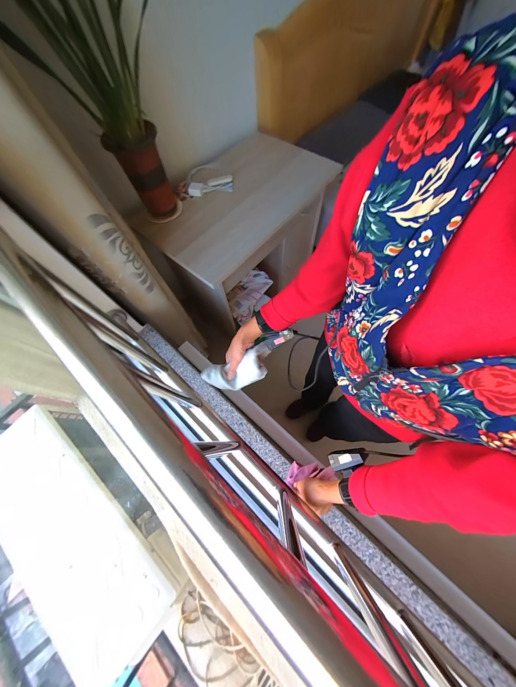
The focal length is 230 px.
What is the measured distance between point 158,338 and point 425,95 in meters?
0.76

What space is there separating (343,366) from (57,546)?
1006 mm

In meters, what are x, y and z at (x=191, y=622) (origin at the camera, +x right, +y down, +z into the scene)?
(-0.310, 1.304, 1.069)

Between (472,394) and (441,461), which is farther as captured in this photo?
(441,461)

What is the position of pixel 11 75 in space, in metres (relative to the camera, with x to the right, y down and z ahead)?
(-0.413, -0.449, 0.383)

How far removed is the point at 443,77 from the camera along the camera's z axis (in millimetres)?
152

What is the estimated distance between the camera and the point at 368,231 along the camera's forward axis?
210 mm

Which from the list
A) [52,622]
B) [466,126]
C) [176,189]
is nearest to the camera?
[466,126]

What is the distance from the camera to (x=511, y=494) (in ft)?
0.68

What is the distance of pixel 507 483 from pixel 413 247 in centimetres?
23.1

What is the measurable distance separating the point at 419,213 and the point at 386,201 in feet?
0.09

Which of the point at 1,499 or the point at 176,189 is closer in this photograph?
the point at 1,499

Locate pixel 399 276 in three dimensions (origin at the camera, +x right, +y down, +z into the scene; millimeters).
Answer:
(129, -61, 208)

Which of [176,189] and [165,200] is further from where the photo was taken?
[176,189]

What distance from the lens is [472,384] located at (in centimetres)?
19.7

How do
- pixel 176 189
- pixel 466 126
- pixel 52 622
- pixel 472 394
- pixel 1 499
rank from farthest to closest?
pixel 176 189, pixel 1 499, pixel 52 622, pixel 472 394, pixel 466 126

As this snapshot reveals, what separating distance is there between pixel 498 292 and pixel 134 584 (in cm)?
101.5

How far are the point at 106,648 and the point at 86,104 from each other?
1.42 meters

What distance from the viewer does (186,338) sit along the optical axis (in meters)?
1.15

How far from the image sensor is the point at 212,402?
0.67 metres

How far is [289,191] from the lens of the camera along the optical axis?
1.03m

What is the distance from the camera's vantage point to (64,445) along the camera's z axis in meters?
0.81

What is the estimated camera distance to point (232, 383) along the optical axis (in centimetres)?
58.2
